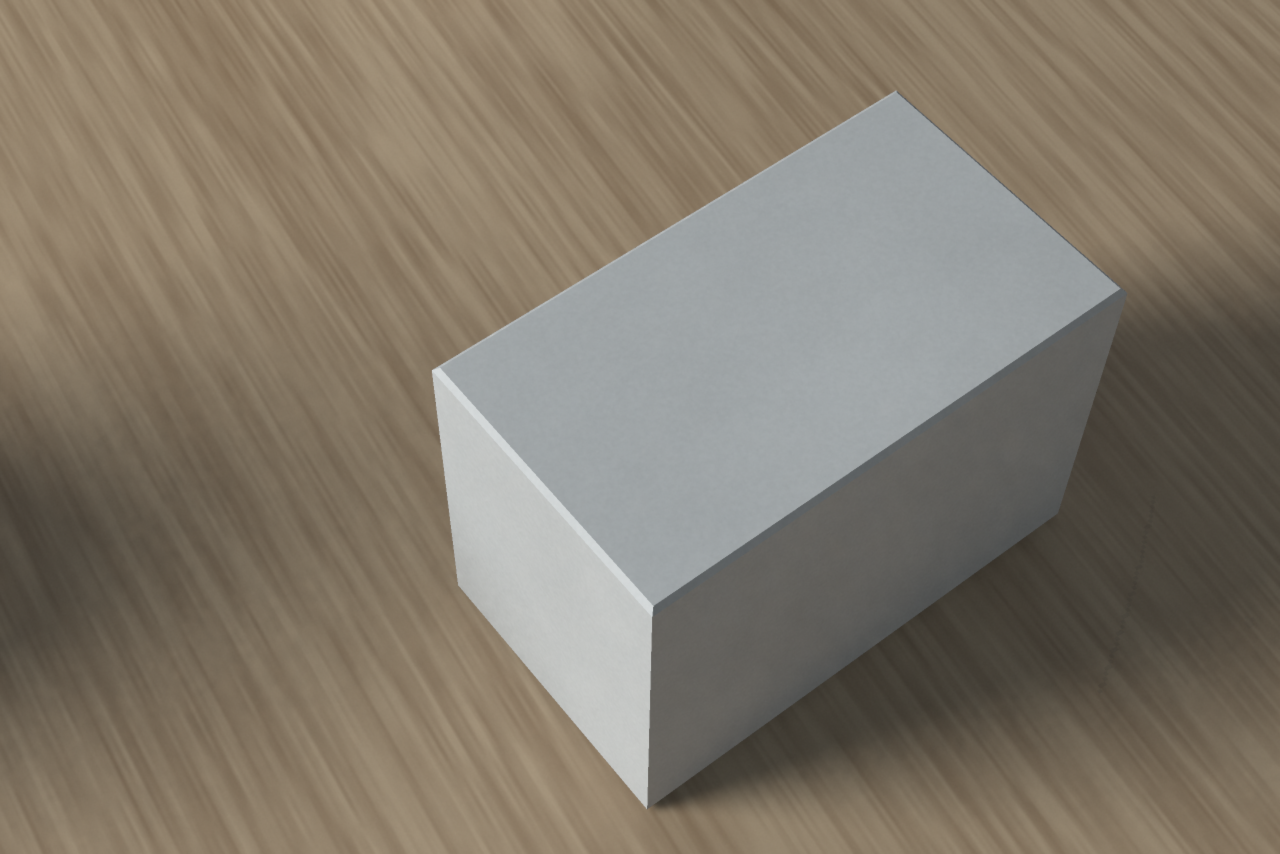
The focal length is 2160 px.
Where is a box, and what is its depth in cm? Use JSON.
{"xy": [769, 437], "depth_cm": 27.8}
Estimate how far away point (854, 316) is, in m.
0.289
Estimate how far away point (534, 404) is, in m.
0.281
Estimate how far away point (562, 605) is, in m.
0.292
